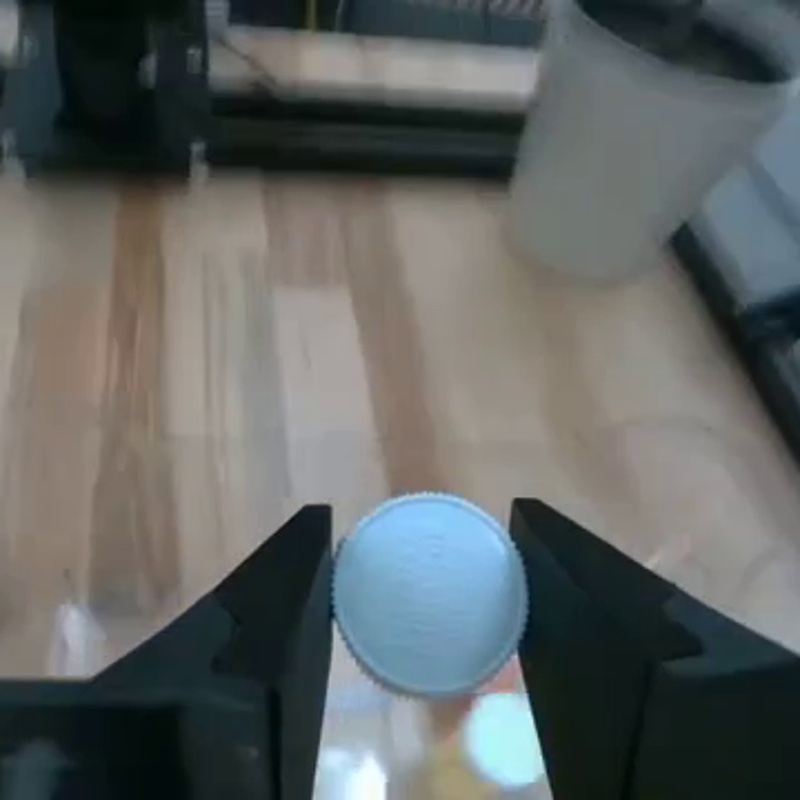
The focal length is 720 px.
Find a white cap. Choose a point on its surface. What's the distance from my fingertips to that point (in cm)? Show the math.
Where the fingertips would meet: pixel (394, 527), depth ≈ 10.9 cm
White cap: pixel (432, 585), depth ≈ 9.1 cm
Forward = object depth - fingertip depth = 9.1 - 10.9 = -1.8 cm
Right of the fingertips ≈ 0.3 cm
Down from the fingertips ≈ 0.4 cm
Total distance = √(forward² + right² + down²) = √((-1.8)² + 0.3² + 0.4²) = 1.9 cm
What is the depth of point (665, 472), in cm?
39.0
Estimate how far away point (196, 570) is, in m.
0.31
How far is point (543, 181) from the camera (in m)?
0.44
